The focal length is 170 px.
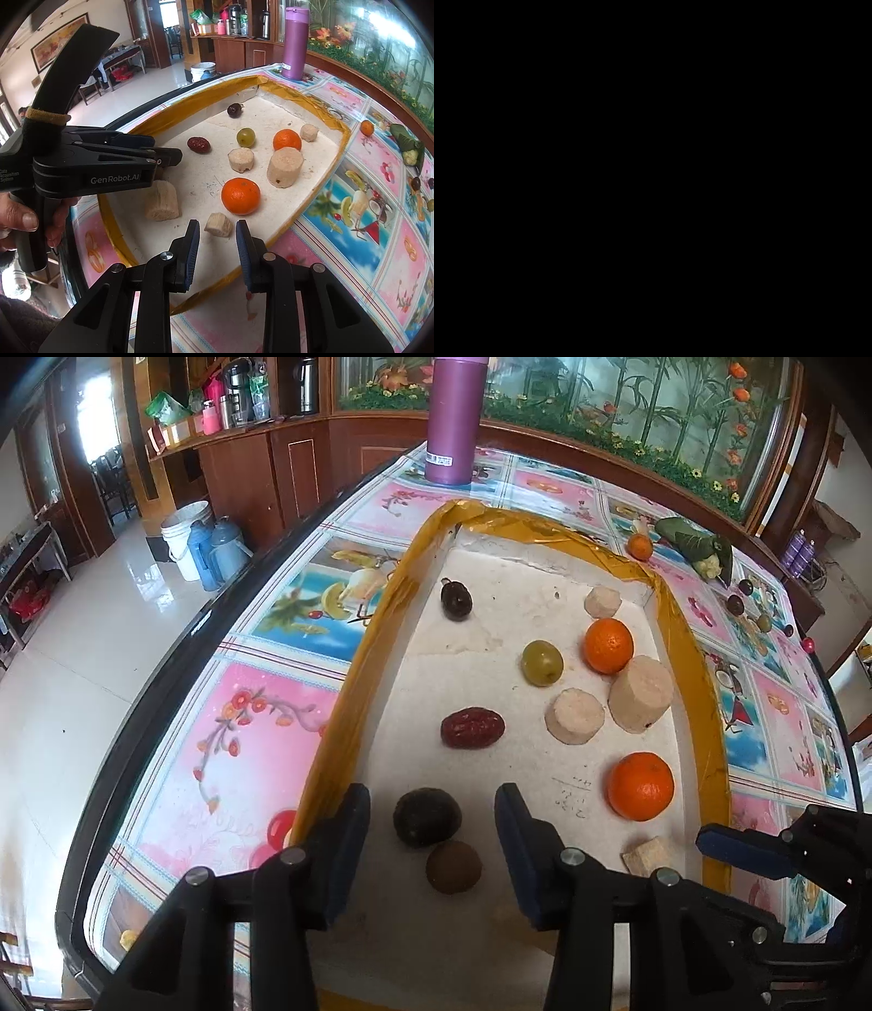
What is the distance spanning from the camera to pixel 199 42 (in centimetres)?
146.2

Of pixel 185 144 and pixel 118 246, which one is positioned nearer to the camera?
pixel 118 246

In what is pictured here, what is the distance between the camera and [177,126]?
8.50 inches

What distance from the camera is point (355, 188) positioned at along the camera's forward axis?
0.158m

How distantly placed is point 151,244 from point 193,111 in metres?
0.178

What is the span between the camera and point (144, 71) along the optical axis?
2827mm

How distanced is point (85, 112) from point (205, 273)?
3.393 meters

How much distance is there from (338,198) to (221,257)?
0.147 meters

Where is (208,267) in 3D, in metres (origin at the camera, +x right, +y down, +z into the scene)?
(-0.007, 0.073, 0.129)

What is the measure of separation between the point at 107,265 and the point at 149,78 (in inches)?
134.20

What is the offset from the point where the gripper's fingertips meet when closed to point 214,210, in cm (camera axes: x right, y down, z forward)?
(-0.3, -0.8, 3.0)

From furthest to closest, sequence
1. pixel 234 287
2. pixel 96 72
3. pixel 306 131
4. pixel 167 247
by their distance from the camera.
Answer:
pixel 96 72
pixel 306 131
pixel 167 247
pixel 234 287

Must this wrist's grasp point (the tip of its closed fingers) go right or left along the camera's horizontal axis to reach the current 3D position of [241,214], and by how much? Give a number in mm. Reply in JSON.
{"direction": "right", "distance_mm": 21}

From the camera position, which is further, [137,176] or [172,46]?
[172,46]

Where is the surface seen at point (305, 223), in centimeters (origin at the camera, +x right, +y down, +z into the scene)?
(8.9, 4.1, 14.5)

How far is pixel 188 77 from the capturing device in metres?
2.079

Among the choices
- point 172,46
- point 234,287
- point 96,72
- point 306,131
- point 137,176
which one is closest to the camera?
point 137,176

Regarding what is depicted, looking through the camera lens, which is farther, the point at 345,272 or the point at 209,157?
the point at 209,157

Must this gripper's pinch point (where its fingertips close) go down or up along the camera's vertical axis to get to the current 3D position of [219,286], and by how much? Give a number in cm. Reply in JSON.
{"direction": "down", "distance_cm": 3.3}

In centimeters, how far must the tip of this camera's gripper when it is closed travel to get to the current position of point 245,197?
3.3

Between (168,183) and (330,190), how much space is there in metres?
0.178

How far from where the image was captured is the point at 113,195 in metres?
0.176

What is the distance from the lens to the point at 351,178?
0.544 feet

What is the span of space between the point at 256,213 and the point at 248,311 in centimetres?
9.1

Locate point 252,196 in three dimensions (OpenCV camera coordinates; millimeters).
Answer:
(31, 12, 136)

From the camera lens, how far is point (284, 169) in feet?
0.488

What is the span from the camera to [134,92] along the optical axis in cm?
225.5
